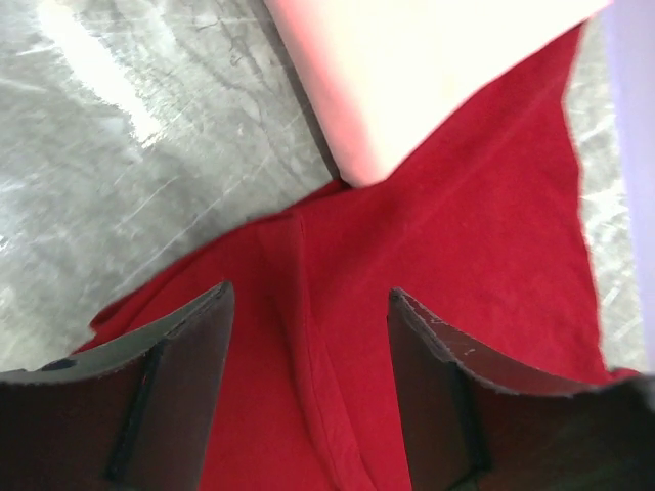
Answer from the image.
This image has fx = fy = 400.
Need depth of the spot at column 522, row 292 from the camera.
approximately 35.3 cm
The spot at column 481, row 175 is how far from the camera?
approximately 29.0 cm
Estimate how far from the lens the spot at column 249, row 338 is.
approximately 23.0 cm
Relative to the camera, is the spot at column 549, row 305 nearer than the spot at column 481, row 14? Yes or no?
no
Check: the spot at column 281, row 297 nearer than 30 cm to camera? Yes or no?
yes
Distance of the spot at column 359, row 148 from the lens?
approximately 20.8 cm
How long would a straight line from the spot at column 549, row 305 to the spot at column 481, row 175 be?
approximately 17.1 cm
